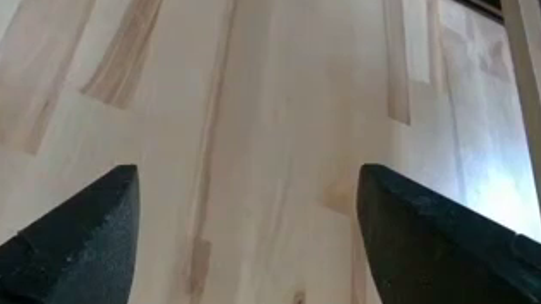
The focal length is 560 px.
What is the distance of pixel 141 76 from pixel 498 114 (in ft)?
1.127

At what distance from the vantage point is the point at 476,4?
1.966 feet

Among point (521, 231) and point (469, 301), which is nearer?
point (469, 301)

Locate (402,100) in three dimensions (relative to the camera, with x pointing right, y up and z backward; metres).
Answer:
(0.108, 0.044, -0.474)

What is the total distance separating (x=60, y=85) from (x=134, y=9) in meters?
0.085

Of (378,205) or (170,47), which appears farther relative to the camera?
(170,47)

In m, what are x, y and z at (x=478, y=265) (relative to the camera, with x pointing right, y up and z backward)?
(0.025, -0.013, -0.072)

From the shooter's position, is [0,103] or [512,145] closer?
[0,103]

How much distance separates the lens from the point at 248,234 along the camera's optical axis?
347 millimetres

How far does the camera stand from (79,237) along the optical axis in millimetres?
73

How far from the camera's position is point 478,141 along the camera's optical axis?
500 mm

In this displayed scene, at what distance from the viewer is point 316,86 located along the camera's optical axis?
1.411 feet

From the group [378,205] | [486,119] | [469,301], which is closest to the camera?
[469,301]

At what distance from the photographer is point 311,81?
1.410ft

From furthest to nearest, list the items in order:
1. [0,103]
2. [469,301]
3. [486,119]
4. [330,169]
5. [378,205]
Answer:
[486,119]
[330,169]
[0,103]
[378,205]
[469,301]

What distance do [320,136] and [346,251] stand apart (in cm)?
8.3

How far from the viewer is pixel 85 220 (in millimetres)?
78

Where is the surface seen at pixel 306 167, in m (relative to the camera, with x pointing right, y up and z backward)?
(0.024, -0.010, -0.392)

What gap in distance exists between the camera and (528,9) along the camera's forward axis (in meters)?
0.329

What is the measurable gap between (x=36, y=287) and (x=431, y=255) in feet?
0.174

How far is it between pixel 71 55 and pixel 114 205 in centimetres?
27.8

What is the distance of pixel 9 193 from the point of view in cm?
28.3

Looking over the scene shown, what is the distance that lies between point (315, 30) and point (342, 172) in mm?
126
